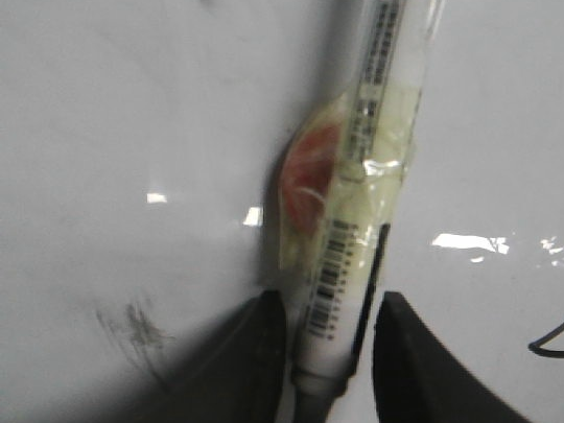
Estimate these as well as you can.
Query: please estimate depth for the marker near 379,106
Measure in cm. Answer in a sentence.
Result: The image puts the marker near 379,106 at a depth of 10.1 centimetres.
Query: How far left or right of the fingertips is the marker near 379,106 in cm? Answer in a sentence.
Result: Centering the tool tip on the marker near 379,106 calls for a sideways translation of 0.9 centimetres to the right.
